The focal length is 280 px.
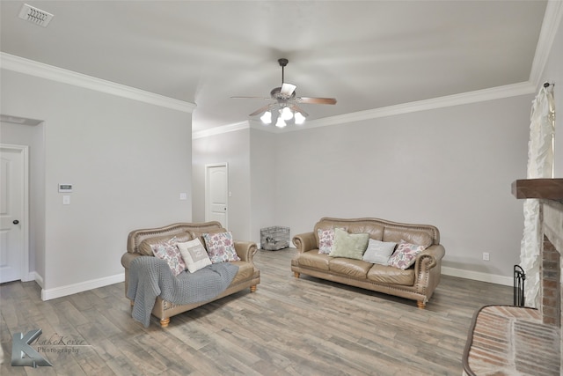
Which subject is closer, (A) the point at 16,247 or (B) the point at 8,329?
(B) the point at 8,329

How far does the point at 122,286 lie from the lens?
3.95m

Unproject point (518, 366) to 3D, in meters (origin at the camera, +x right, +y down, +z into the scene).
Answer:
(1.22, 0.92, 1.43)

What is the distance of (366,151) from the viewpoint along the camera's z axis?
212 inches

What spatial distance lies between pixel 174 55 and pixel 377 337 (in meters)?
3.64

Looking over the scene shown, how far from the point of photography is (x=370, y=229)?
4.32m

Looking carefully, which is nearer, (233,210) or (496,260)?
(496,260)

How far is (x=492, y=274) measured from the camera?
4137 millimetres

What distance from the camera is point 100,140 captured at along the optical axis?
392 cm

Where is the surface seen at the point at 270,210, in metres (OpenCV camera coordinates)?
(-0.26, 0.55, 6.65)

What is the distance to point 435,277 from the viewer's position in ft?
11.5

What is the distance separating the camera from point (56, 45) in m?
2.92

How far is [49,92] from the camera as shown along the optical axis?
348 cm

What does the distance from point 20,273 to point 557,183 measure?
5.91 metres

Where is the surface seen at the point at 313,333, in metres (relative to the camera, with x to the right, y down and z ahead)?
(0.31, 1.42, 2.70)

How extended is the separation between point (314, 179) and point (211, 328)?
395 cm

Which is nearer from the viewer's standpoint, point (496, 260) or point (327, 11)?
point (327, 11)

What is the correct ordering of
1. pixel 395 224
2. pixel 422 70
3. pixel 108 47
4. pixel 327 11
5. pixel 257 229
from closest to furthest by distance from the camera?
pixel 327 11 < pixel 108 47 < pixel 422 70 < pixel 395 224 < pixel 257 229

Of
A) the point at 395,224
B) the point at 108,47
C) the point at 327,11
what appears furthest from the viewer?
the point at 395,224

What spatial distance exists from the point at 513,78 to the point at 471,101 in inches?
23.8

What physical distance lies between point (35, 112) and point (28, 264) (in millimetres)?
2300

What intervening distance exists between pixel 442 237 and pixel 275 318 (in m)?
3.17

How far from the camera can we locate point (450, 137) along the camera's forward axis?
4.48 metres
